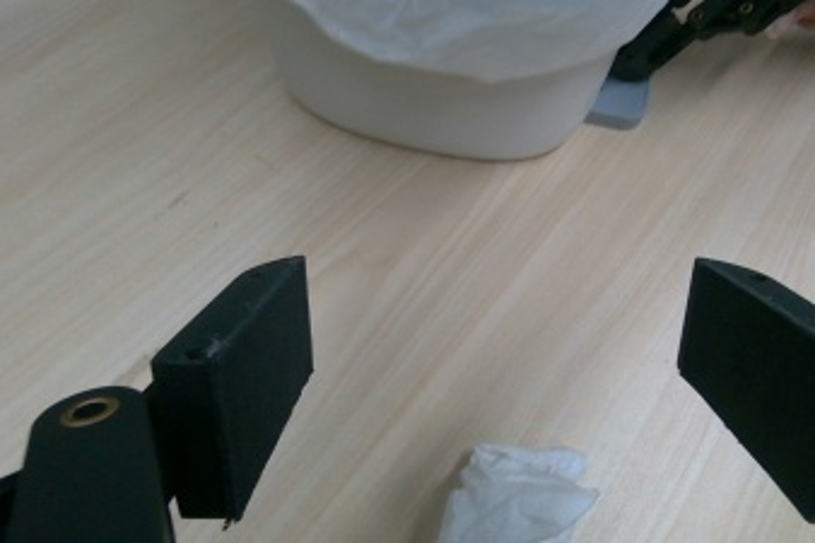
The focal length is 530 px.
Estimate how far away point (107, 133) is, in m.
0.28
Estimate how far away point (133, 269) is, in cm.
24.2
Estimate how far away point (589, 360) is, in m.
0.23
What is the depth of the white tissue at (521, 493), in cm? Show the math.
True size ≈ 5.5 cm
Edge pixels: (452, 493), (596, 493)
Apparent size = 596 − 452 = 144 px
Depth = focal length × true size / apparent size = 530 × 5.5 / 144 = 20.2 cm
